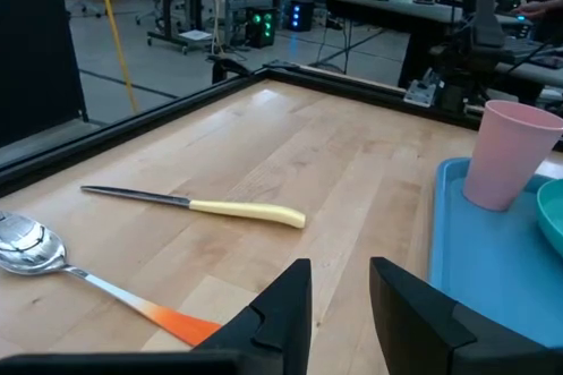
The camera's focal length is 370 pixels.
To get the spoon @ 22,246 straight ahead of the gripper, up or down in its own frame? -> down
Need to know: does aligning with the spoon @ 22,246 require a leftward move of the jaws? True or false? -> true
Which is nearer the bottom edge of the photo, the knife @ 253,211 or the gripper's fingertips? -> the gripper's fingertips
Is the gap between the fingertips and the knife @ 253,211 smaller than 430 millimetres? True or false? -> true
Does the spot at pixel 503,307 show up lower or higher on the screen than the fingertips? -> lower
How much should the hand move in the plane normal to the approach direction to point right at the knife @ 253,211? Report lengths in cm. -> left 6 centimetres; down 7 centimetres
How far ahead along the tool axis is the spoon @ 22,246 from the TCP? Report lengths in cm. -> 13 centimetres
